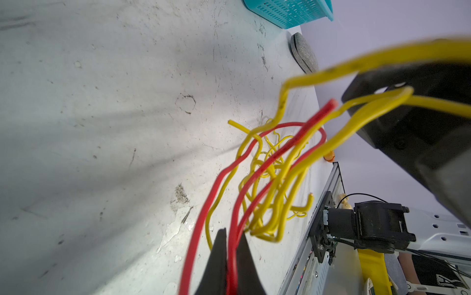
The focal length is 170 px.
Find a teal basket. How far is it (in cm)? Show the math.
Position in the image: (288, 13)
Endpoints: (257, 14), (332, 14)
Span in pixels = 332 − 257 = 75 px
Physical span ≈ 15.4 cm
Depth = focal length × physical span / span in pixels = 170 × 15.4 / 75 = 34.9 cm
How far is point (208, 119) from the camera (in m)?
0.189
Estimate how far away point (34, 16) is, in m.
0.099
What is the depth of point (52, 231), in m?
0.092
